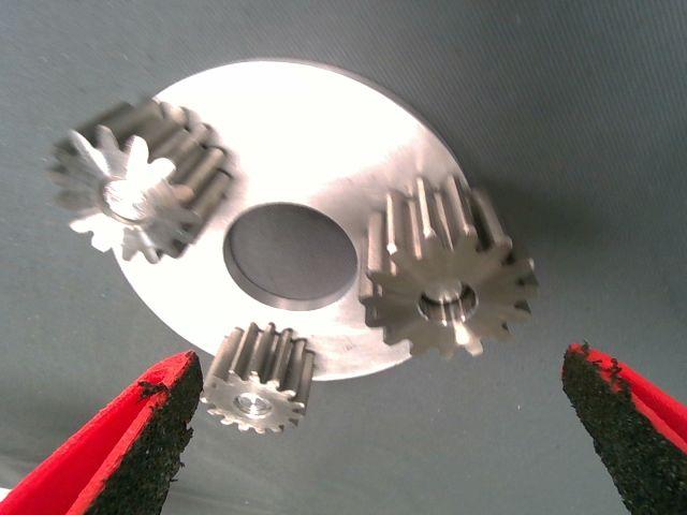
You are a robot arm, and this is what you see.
**The point at (496,127) — depth? Use centimeters. No need to be exact.**
13 cm

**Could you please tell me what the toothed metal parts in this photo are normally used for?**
They are normally used to transmit rotation and torque between parts of a machine.

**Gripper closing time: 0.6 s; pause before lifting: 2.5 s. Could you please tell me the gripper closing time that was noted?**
0.6 s

**what depth is the point at (256,164) at
Use centimeters. No need to be exact.**
13 cm

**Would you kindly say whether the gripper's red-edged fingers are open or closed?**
Open, spread apart.

**Looking at this photo, what's the depth of the spot located at (446,281)? Use centimeters. No need to be exact.**
11 cm

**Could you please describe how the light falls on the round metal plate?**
Bright light glares off the plate, leaving its upper part washed out.

